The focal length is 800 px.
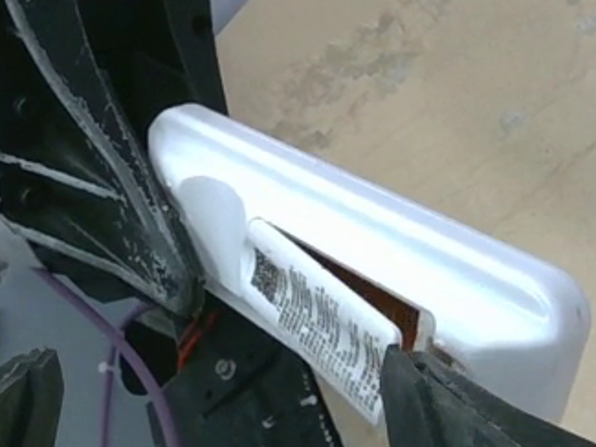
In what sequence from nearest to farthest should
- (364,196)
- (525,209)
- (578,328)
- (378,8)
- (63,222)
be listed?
(578,328) < (364,196) < (63,222) < (525,209) < (378,8)

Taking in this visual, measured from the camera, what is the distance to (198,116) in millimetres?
217

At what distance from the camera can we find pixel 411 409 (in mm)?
110

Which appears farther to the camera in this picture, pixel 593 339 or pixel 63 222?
pixel 593 339

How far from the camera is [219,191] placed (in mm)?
204

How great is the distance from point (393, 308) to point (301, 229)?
29 millimetres

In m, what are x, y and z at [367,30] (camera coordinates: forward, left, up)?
(0.586, -0.050, 0.142)

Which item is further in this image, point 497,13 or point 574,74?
point 497,13

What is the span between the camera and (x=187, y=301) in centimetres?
21.0

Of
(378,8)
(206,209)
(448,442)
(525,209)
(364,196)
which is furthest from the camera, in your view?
(378,8)

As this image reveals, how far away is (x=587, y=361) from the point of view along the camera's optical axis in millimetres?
372

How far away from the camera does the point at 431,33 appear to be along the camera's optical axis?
21.07 inches

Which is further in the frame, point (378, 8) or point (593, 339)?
point (378, 8)

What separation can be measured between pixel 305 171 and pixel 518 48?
0.327 m

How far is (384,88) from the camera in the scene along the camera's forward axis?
54.6 cm

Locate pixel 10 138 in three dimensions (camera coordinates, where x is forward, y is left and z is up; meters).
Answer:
(0.234, 0.087, 0.026)

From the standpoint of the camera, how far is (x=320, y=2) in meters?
0.647

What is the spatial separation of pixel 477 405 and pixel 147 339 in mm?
522

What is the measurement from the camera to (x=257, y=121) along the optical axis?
24.96 inches

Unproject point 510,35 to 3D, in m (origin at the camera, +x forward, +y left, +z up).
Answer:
(0.488, -0.127, 0.114)

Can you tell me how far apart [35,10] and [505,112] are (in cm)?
31.9

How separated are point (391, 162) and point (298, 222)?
1.096 ft

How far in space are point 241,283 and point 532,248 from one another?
249 mm
